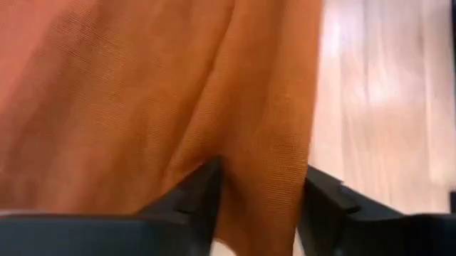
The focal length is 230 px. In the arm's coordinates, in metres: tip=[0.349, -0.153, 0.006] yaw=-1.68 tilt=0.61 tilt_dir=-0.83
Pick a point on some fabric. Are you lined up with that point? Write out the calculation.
Fabric: at (152, 84)
Going straight down, the gripper lands at: (251, 170)
Offset right in the picture ≈ -0.044 m
Offset up in the picture ≈ 0.038 m
Picture right, in the arm's axes = (cos(yaw), sin(yaw)) = (cos(-1.68), sin(-1.68)) = (-0.109, -0.994)
Picture up, in the arm's axes = (-sin(yaw), cos(yaw)) = (0.994, -0.109)
Move = offset right * picture right + offset up * picture up = -0.044 * (-0.109, -0.994) + 0.038 * (0.994, -0.109) = (0.043, 0.040) m
Goal = tip + move = (0.349, -0.153) + (0.043, 0.040) = (0.392, -0.113) m
Distance to move = sqrt(0.043^2 + 0.040^2) = 0.059 m
Lined up (within 0.02 m)? 0.059 >= 0.02, so no
